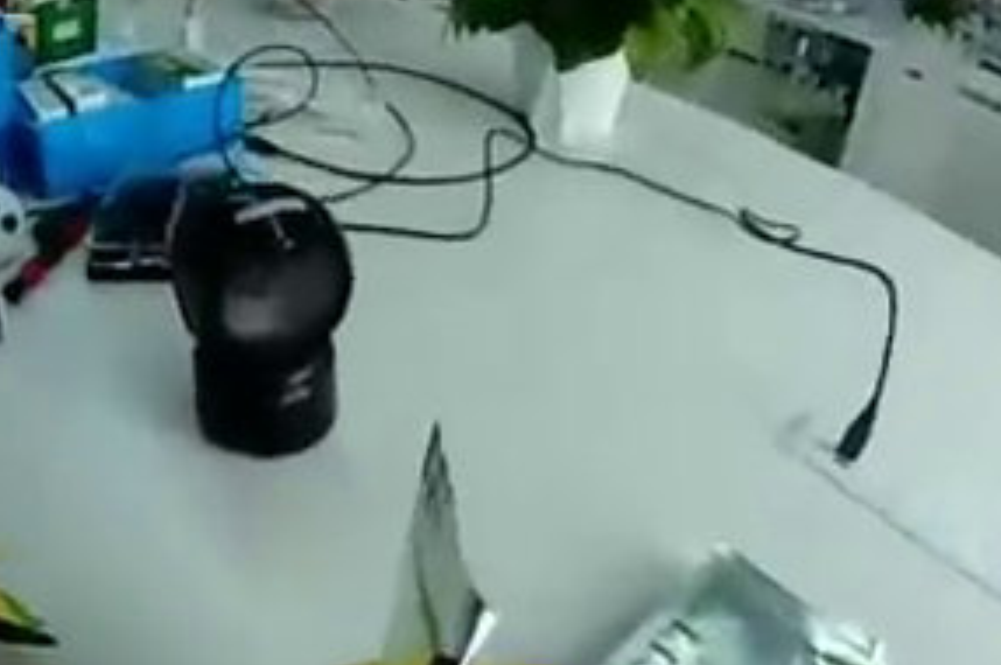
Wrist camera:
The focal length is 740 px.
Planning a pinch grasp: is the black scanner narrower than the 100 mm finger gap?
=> yes
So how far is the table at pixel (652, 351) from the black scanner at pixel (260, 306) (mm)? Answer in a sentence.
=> The actual distance between the table and the black scanner is close to 286 mm.
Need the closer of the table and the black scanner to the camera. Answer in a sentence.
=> The nearer to the camera, of the table and the black scanner, is the black scanner.
